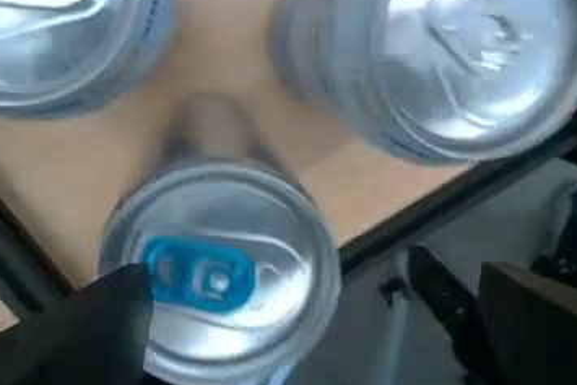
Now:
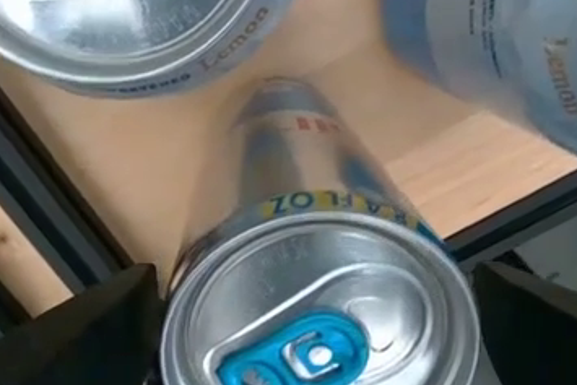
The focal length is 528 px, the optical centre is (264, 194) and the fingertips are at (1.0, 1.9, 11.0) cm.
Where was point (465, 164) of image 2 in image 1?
[356, 179]
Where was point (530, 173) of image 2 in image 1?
[408, 185]
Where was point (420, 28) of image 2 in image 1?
[292, 65]
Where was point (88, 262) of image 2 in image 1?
[23, 280]
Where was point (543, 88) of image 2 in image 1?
[353, 106]
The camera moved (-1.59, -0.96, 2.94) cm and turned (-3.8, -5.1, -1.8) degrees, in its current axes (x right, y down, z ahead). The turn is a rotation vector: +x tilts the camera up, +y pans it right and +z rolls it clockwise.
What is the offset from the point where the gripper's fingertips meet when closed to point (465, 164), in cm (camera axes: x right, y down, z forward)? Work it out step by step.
In image 1: (356, 179)
Lens distortion: small
Without the rotation = (356, 179) rotated by (3.8, 5.1, 1.8) degrees = (407, 147)
Parallax in x = 407 − 465 = -58 px
Pixels from centre = 407 − 264 = 143 px
Depth = (focal length × move right − pixels from centre × move ahead) ÷ parallax = (528 × (-1.59) − 143 × 2.94) ÷ (-58) = (-839.52 − 420.42) ÷ (-58) = -1259.94 ÷ (-58) = 21.7 cm
Right of the camera = (x − centre x) × depth ÷ focal length = (465 − 264) × 21.7 ÷ 528 = 8.3 cm
Down from the camera = (y − centre y) × depth ÷ focal length = (164 − 194) × 21.7 ÷ 528 = -1.2 cm
From the fingertips = (right, down, depth) − fingertips = (8.3, -1.2, 21.7) − (1.0, 1.9, 11.0) = (7.3, -3.1, 10.7) cm
Between the fingers? no
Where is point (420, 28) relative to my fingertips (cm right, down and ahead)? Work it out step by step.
In image 1: (292, 65)
Lens distortion: small
Without the rotation = (292, 65) rotated by (3.8, 5.1, 1.8) degrees = (345, 28)
Parallax in x = 345 − 420 = -75 px
Pixels from centre = 345 − 264 = 81 px
Depth = (focal length × move right − pixels from centre × move ahead) ÷ parallax = (528 × (-1.59) − 81 × 2.94) ÷ (-75) = (-839.52 − 238.14) ÷ (-75) = -1077.66 ÷ (-75) = 14.4 cm
Right of the camera = (x − centre x) × depth ÷ focal length = (420 − 264) × 14.4 ÷ 528 = 4.3 cm
Down from the camera = (y − centre y) × depth ÷ focal length = (28 − 194) × 14.4 ÷ 528 = -4.5 cm
From the fingertips = (right, down, depth) − fingertips = (4.3, -4.5, 14.4) − (1.0, 1.9, 11.0) = (3.3, -6.4, 3.4) cm
Between the fingers? no
